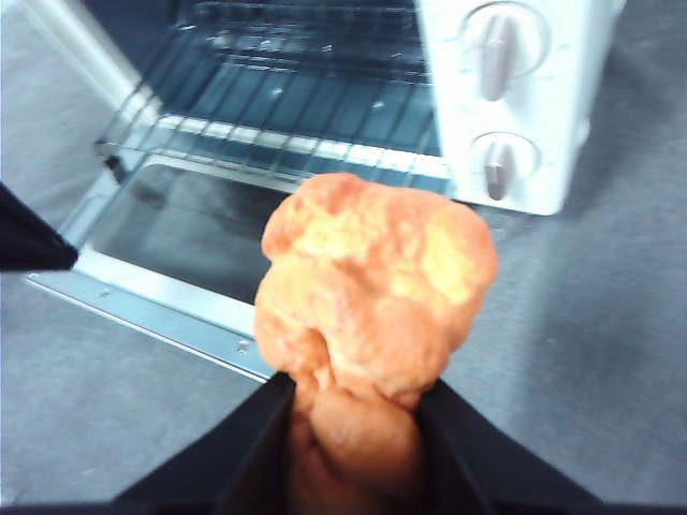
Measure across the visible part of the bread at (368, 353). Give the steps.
True size ≈ 3.7 cm
Opposite edges: (256, 327), (441, 370)
Size in pixels = sqrt((441 - 256)^2 + (370 - 327)^2) = 190 px
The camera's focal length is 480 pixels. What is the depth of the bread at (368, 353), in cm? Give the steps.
Distance = focal length * true size / size in pixels = 480 * 3.7 / 190 = 9.3 cm
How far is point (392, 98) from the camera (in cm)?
39.2
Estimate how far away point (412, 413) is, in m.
0.099
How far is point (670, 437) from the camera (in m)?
0.253
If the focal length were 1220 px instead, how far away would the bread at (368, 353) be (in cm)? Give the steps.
Distance = focal length * true size / size in pixels = 1220 * 3.7 / 190 = 23.8 cm
